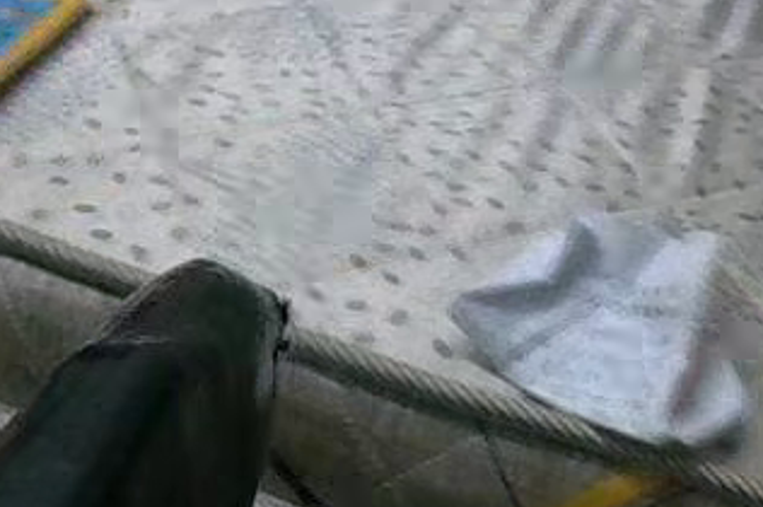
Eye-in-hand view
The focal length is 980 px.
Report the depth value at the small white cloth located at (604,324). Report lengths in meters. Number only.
0.358
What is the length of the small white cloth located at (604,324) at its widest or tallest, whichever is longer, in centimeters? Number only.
11.9
